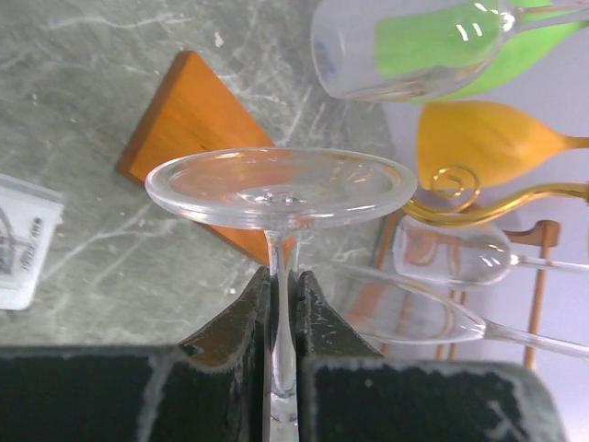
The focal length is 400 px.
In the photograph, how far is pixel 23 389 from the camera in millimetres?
33

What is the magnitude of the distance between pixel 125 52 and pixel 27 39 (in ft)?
0.224

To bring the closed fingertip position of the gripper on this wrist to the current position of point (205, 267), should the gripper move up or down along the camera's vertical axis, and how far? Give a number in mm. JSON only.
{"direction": "down", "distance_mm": 29}

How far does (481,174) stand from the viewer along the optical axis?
1.097 feet

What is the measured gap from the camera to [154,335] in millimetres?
362

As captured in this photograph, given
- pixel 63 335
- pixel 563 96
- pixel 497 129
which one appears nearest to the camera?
pixel 63 335

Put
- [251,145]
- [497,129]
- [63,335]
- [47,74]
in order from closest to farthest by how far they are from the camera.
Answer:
[47,74] → [63,335] → [497,129] → [251,145]

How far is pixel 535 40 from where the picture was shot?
26.2cm

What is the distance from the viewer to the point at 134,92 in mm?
317

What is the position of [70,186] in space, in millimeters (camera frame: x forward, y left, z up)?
(285, 159, 24)

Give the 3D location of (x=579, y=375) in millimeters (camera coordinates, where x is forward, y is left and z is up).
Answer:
(793, -590, -319)

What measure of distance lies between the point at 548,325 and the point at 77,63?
992 millimetres

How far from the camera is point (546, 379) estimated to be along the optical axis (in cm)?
81.4

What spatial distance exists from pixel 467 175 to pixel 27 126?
330 mm

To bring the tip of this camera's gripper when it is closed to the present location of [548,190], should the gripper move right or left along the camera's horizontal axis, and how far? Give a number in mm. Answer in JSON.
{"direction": "right", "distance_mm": 165}

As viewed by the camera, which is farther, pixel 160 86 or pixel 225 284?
pixel 225 284

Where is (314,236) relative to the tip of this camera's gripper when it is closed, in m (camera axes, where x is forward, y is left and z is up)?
(0.429, -0.031, -0.004)

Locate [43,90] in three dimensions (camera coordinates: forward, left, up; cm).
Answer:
(26.3, 16.4, 8.5)

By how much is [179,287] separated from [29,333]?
0.425ft

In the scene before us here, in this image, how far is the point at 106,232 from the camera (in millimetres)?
312

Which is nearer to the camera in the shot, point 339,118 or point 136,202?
point 136,202

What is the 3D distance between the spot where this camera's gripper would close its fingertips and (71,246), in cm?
21.3

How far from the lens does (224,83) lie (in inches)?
15.56

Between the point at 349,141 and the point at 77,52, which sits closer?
the point at 77,52

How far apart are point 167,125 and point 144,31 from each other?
75 millimetres

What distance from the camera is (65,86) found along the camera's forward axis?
0.274m

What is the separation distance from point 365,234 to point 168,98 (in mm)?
494
